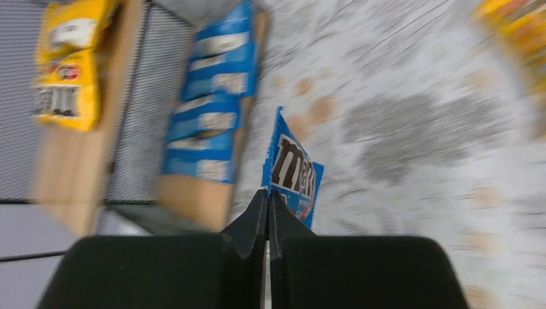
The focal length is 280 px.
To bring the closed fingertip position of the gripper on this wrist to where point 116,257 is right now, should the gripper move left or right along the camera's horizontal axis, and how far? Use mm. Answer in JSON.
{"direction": "left", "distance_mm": 16}

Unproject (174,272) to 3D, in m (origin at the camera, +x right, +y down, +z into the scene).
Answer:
(-0.011, 0.013, 0.031)

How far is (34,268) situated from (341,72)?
0.53 m

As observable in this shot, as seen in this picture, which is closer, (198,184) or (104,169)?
(104,169)

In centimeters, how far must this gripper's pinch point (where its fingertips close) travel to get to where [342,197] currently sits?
14.9

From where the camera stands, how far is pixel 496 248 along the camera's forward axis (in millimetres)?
206

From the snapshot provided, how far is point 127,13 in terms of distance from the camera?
231 millimetres

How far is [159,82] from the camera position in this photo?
50.2 centimetres

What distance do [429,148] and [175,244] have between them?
25.5 cm

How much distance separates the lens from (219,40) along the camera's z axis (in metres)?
0.35

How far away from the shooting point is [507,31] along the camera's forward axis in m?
0.21

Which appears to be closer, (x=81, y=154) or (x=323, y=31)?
(x=81, y=154)

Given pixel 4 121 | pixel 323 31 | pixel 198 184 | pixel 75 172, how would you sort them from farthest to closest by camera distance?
1. pixel 4 121
2. pixel 198 184
3. pixel 323 31
4. pixel 75 172

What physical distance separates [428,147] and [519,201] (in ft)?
0.24

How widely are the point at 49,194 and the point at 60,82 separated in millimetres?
123

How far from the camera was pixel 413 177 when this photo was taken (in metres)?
0.24

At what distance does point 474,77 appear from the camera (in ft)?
0.75

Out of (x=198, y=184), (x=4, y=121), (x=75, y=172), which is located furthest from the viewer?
(x=4, y=121)

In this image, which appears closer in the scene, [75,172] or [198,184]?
[75,172]

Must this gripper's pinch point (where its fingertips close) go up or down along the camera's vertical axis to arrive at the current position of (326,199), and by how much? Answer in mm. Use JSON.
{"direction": "down", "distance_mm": 25}

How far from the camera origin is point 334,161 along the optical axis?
0.947 ft

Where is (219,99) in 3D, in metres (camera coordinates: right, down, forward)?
(-0.069, -0.072, 0.344)

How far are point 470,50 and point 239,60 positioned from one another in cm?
23.3

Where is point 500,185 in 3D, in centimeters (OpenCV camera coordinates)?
(17.3, 2.1, 20.9)

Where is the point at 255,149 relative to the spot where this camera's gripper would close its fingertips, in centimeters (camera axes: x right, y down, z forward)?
(-2.2, -2.9, 20.2)

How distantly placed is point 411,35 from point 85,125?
0.987ft

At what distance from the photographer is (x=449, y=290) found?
1.17 inches
